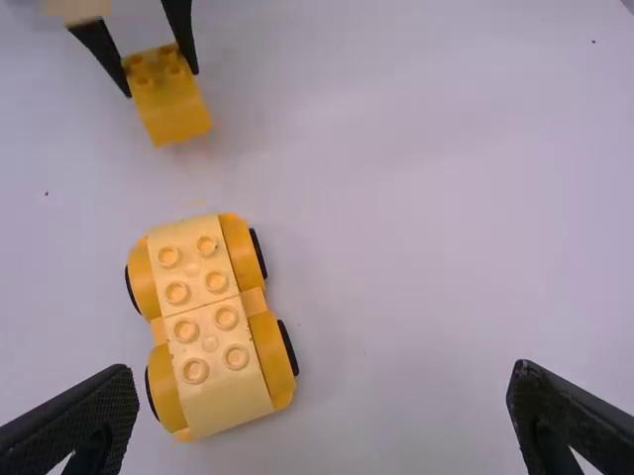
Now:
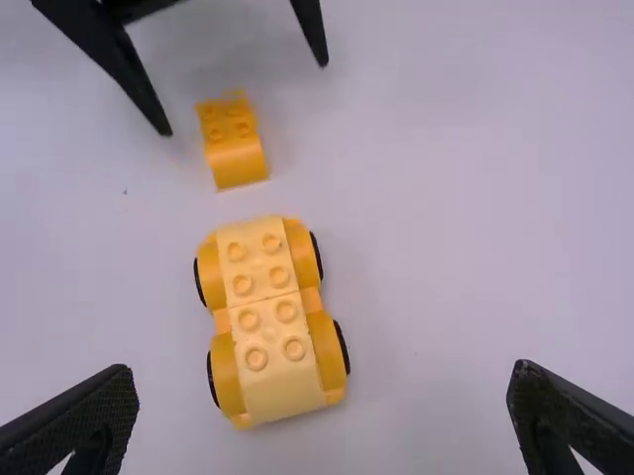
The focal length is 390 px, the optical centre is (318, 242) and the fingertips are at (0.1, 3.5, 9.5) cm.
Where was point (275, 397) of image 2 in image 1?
[218, 409]
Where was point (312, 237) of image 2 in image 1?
[252, 234]
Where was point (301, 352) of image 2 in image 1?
[244, 360]
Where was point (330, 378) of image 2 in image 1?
[276, 383]
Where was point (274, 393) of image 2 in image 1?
[217, 405]
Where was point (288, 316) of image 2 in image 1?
[228, 323]
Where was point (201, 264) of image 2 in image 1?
[132, 272]
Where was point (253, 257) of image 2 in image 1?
[187, 262]
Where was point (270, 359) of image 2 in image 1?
[211, 370]
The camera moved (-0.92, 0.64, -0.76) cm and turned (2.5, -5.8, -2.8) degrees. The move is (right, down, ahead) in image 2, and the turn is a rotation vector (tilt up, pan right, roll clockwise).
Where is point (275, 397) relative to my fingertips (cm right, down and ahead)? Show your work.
Same point in image 1: (218, 409)
Lens distortion: small
Corrected for the turn = (218, 409) rotated by (-2.5, 5.8, 2.8) degrees = (249, 421)
Parallax in x = 249 − 275 = -26 px
Pixels from centre = 249 − 318 = -69 px
Depth = (focal length × move right − pixels from centre × move ahead) ÷ parallax = (390 × (-0.92) − (-69) × (-0.76)) ÷ (-26) = (-358.8 − 52.44) ÷ (-26) = -411.24 ÷ (-26) = 15.8 cm
Right of the camera = (x − centre x) × depth ÷ focal length = (275 − 318) × 15.8 ÷ 390 = -1.7 cm
Down from the camera = (y − centre y) × depth ÷ focal length = (397 − 242) × 15.8 ÷ 390 = 6.3 cm
Offset = (right, down, depth) − fingertips = (-1.7, 6.3, 15.8) − (0.1, 3.5, 9.5) = (-1.8, 2.8, 6.3) cm
Would the fingertips close on that exact spot? no
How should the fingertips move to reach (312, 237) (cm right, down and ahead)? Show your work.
Same point in image 1: (252, 234)
Lens distortion: small
Corrected for the turn = (252, 234) rotated by (-2.5, 5.8, 2.8) degrees = (292, 249)
Parallax in x = 292 − 312 = -20 px
Pixels from centre = 292 − 318 = -26 px
Depth = (focal length × move right − pixels from centre × move ahead) ÷ parallax = (390 × (-0.92) − (-26) × (-0.76)) ÷ (-20) = (-358.8 − 19.76) ÷ (-20) = -378.56 ÷ (-20) = 18.9 cm
Right of the camera = (x − centre x) × depth ÷ focal length = (312 − 318) × 18.9 ÷ 390 = -0.3 cm
Down from the camera = (y − centre y) × depth ÷ focal length = (237 − 242) × 18.9 ÷ 390 = -0.2 cm
Offset = (right, down, depth) − fingertips = (-0.3, -0.2, 18.9) − (0.1, 3.5, 9.5) = (-0.4, -3.7, 9.4) cm
Would the fingertips close on that exact spot? no
